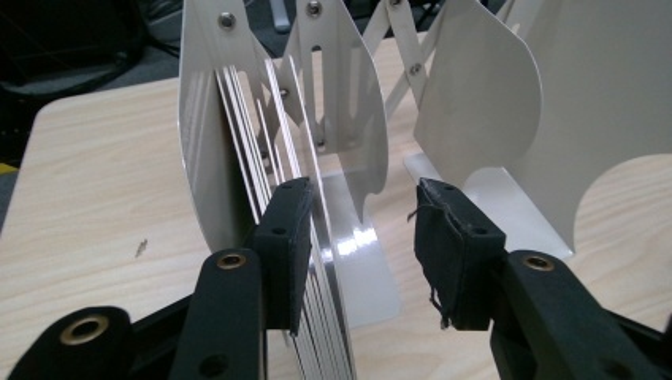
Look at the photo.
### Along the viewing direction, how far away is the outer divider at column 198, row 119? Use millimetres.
135 millimetres

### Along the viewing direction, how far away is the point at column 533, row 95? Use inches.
6.8 inches

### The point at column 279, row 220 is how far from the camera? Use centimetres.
8.2 centimetres

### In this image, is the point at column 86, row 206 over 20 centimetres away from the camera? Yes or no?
yes

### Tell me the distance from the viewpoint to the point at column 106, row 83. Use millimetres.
1376 millimetres

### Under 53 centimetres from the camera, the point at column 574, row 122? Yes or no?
yes

